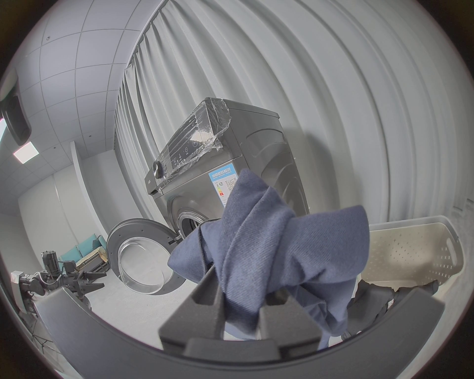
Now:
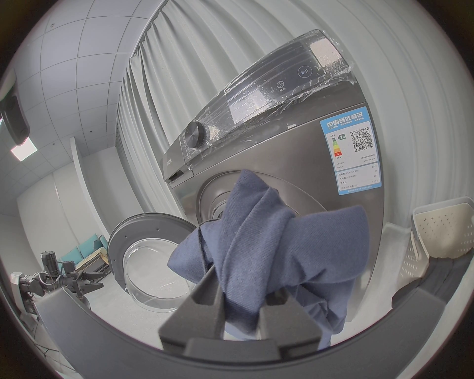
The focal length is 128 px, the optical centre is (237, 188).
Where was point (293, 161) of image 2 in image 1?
[203, 196]
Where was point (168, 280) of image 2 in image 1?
[151, 269]
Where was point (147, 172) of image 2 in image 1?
[141, 177]
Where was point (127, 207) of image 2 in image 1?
[124, 208]
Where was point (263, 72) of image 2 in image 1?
[180, 138]
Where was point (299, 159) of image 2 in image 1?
[205, 194]
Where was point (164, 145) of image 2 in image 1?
[155, 153]
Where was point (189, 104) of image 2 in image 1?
[174, 118]
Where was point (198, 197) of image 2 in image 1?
[169, 208]
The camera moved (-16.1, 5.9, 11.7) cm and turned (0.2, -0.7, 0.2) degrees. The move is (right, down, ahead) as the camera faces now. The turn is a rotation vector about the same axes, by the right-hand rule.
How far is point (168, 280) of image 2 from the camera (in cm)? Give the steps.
In image 1: (151, 269)
Lens distortion: too large to triangulate
Estimated depth ≈ 39.6 cm
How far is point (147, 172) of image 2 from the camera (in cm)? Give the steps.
In image 1: (141, 177)
Lens distortion: too large to triangulate
Estimated depth ≈ 152.3 cm
